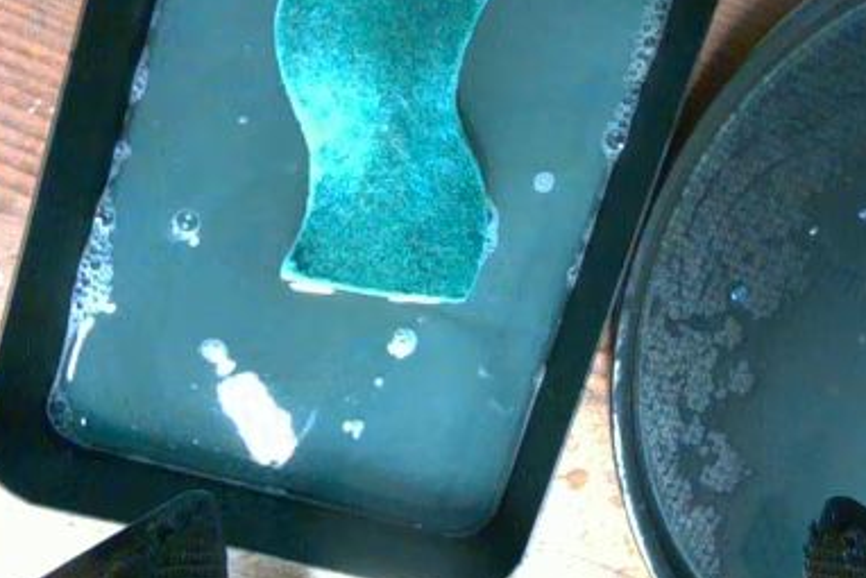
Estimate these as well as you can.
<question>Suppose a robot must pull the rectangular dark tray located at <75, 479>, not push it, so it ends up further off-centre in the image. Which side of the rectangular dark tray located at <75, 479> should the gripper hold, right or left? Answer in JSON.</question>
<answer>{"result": "left"}</answer>
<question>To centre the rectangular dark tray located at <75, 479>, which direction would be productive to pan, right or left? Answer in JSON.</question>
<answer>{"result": "left"}</answer>
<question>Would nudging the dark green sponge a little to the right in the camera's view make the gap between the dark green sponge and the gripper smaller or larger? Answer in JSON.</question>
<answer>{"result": "smaller"}</answer>
